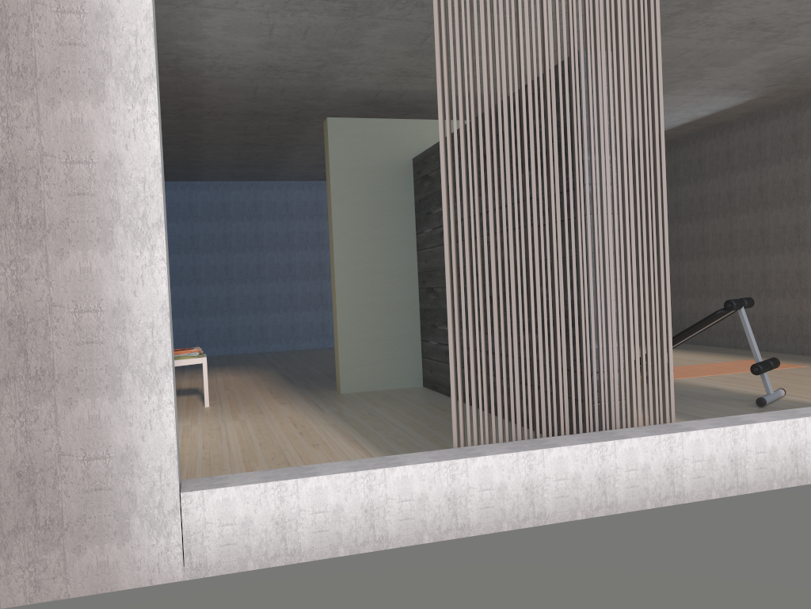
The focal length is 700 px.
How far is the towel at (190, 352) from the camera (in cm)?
613.1
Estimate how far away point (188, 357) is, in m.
6.114
